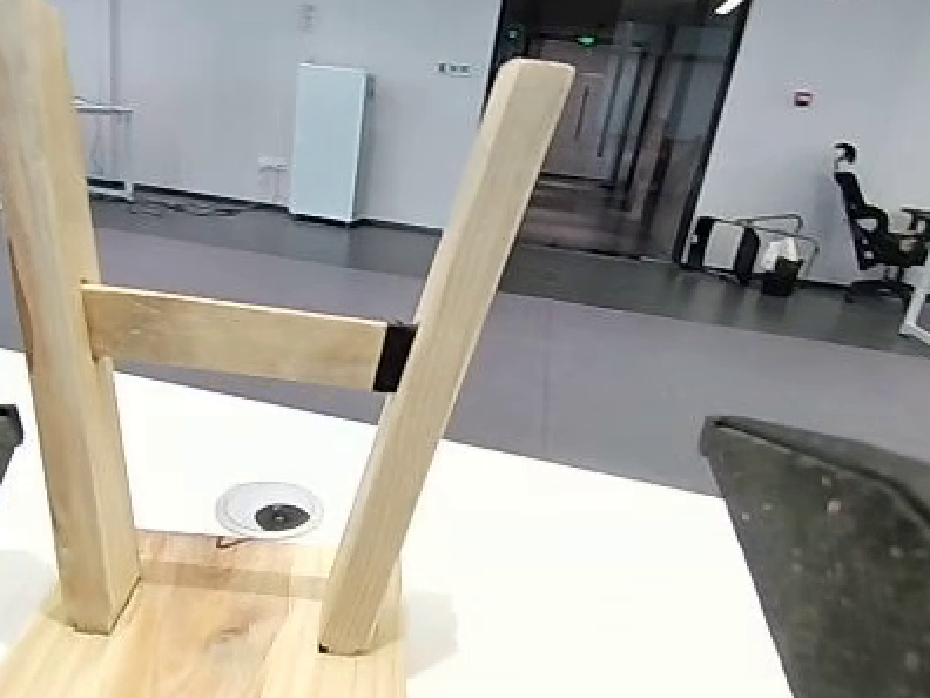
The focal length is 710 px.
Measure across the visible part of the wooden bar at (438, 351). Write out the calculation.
True size ~ 21.9 cm
Edge pixels: (332, 652), (541, 61)
Apparent size = sqrt((541 - 332)**2 + (652 - 61)**2) = 627 px
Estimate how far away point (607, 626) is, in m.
0.318
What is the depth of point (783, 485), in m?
0.079
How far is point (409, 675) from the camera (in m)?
0.273
